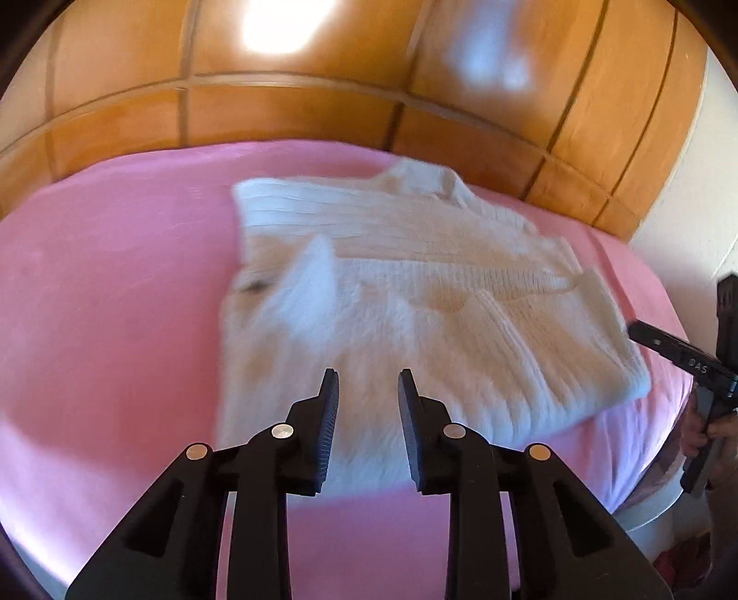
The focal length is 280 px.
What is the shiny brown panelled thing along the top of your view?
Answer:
It looks like a wooden headboard.
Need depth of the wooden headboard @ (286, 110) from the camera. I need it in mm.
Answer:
roughly 382 mm
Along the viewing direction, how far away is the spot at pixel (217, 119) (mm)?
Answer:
roughly 358 mm
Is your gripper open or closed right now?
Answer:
My gripper is open.
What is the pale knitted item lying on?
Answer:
A pink sheet
